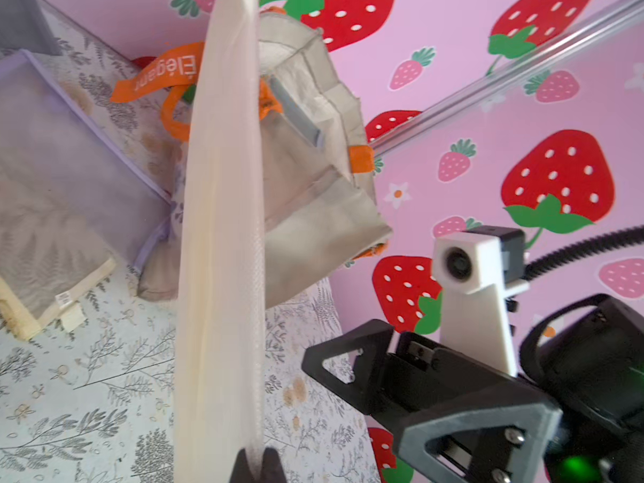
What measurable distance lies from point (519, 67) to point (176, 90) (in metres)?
0.728

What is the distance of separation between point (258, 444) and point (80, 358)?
295 mm

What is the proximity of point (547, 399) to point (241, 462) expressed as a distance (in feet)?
0.547

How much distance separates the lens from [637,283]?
689mm

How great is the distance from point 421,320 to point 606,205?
36.8 cm

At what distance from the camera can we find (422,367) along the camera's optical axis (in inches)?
9.67

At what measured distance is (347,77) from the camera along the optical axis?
0.720 meters

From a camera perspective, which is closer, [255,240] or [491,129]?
[255,240]

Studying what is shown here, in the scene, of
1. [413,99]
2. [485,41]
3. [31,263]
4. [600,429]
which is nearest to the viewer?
[600,429]

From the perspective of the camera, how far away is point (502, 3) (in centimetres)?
69.2

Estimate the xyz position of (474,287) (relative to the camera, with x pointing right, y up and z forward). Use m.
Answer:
(0.082, -0.024, 0.215)

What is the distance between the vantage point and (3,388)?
231mm

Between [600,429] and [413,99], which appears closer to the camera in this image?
[600,429]

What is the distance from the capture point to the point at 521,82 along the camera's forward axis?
2.758ft

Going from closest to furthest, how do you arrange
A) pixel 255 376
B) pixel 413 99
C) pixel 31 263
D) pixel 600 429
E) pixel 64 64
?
pixel 255 376, pixel 600 429, pixel 31 263, pixel 64 64, pixel 413 99

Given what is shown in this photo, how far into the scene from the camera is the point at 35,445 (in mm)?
236

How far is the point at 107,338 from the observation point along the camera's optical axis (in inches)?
12.51

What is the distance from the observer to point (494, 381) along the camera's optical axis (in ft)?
0.685

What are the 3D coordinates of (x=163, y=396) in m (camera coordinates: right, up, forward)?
(-0.167, -0.153, 0.348)

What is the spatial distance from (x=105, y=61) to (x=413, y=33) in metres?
0.515

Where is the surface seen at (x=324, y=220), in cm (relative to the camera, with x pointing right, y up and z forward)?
(-0.1, 1.8, 36.0)

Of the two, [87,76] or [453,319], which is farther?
[87,76]

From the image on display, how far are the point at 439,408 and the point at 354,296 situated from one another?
0.695 metres
